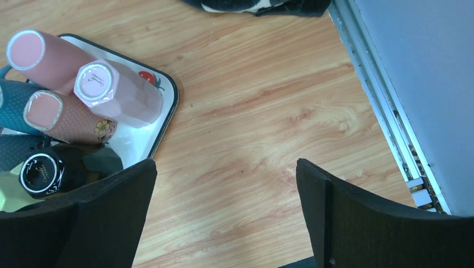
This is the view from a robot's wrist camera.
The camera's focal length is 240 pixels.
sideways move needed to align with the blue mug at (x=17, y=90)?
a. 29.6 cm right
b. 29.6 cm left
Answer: b
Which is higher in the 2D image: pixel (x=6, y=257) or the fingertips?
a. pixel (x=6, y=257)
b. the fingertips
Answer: b
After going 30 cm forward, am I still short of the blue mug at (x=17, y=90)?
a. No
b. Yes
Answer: a
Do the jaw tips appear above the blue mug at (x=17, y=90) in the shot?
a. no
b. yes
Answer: a
